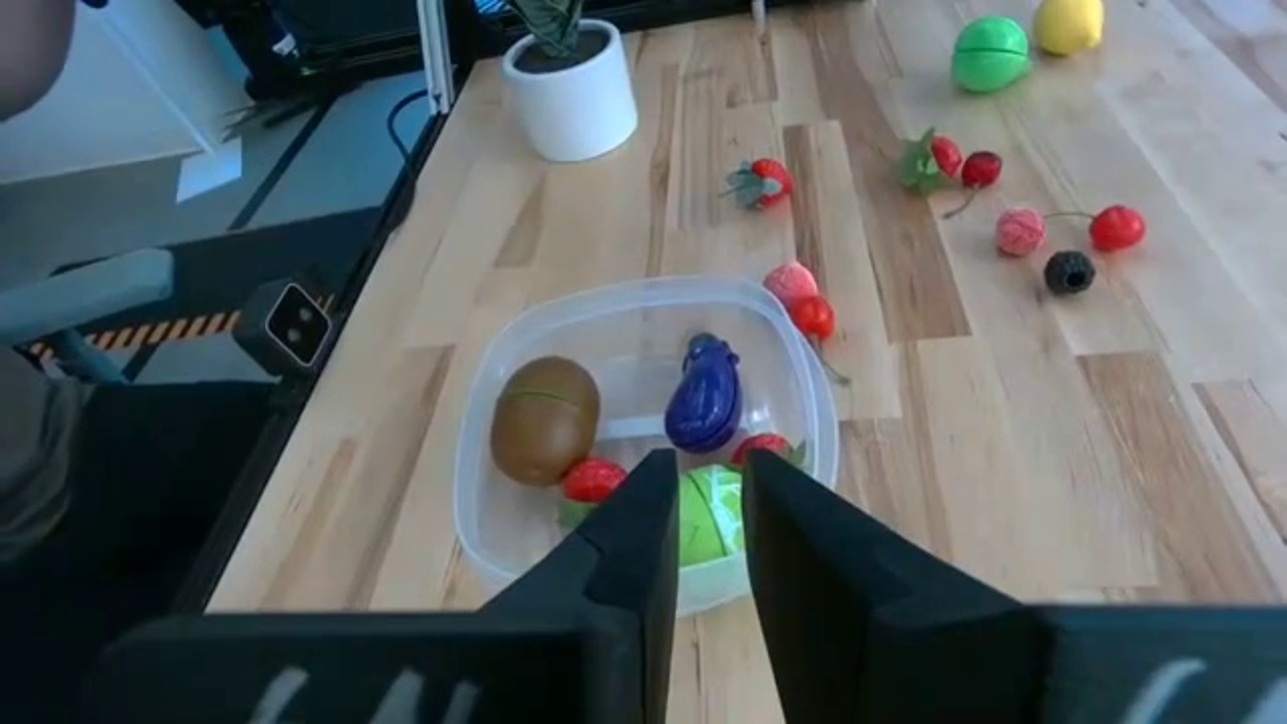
[request] Stretching a string straight from the camera to each, which of the red strawberry at (761, 179) or the purple eggplant needs more string?
A. the purple eggplant
B. the red strawberry
[reply] B
[request] Is the strip of image to the left of the blackberry narrower than the strip to its right?
A. no
B. yes
[reply] A
[request] Does moving the blackberry leftward, as the camera sees it, eat into the gap between it and the red strawberry at (761, 179)?
A. yes
B. no
[reply] A
